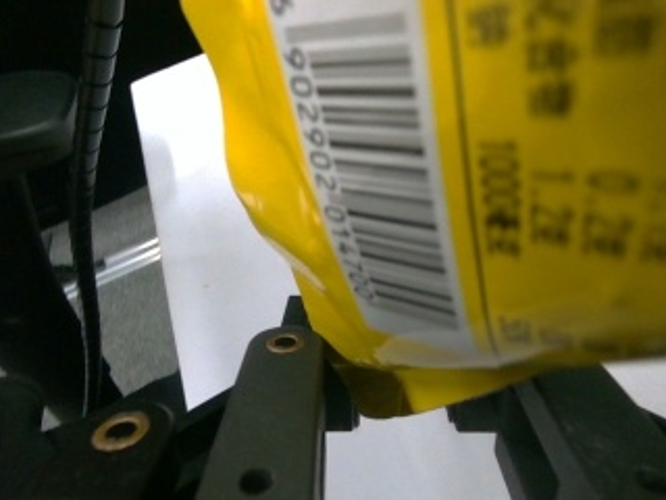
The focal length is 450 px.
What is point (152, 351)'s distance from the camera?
0.980 m

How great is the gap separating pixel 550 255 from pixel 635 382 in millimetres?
138

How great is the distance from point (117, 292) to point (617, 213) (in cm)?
120.8

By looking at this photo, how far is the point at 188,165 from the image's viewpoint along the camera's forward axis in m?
0.286

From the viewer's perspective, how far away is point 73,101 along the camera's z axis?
0.250 metres

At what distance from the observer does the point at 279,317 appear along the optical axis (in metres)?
0.193

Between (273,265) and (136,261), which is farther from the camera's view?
(136,261)

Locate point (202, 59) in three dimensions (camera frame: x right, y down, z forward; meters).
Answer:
(-0.107, -0.158, 0.379)

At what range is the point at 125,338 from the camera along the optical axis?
1019 mm

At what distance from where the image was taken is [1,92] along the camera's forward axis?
0.249 metres

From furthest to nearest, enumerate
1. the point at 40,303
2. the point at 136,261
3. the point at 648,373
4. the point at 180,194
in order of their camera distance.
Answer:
1. the point at 136,261
2. the point at 40,303
3. the point at 180,194
4. the point at 648,373

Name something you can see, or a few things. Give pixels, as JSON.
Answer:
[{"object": "barcoded bag", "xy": [498, 176]}]

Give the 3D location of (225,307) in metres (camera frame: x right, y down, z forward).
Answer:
(-0.047, 0.025, 0.204)

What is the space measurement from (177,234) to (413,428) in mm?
159

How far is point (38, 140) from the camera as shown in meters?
0.228

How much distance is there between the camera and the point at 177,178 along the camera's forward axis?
27.9 centimetres

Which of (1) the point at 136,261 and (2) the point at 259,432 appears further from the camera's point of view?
(1) the point at 136,261

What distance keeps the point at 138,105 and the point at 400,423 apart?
0.315 meters
